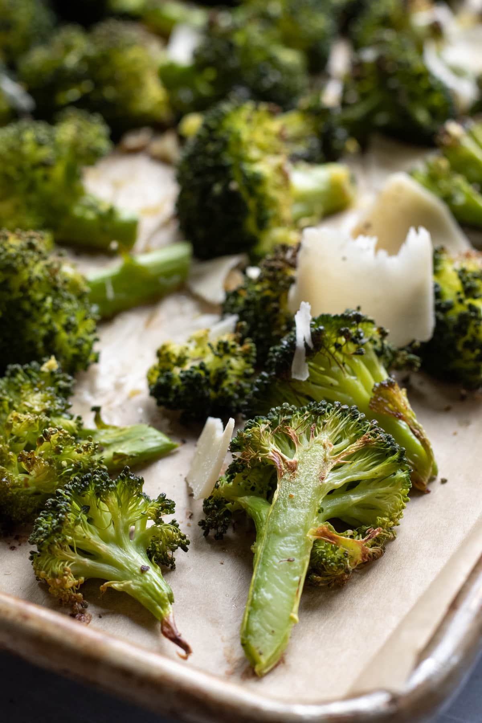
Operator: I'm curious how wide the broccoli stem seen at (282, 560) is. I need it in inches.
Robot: 0.5
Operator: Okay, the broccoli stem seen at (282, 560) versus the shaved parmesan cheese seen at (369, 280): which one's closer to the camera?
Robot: broccoli stem
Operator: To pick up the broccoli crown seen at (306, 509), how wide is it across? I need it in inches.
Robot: 1.6
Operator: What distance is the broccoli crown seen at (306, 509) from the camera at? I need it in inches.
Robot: 9.7
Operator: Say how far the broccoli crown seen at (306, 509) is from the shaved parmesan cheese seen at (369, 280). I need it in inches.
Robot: 3.1
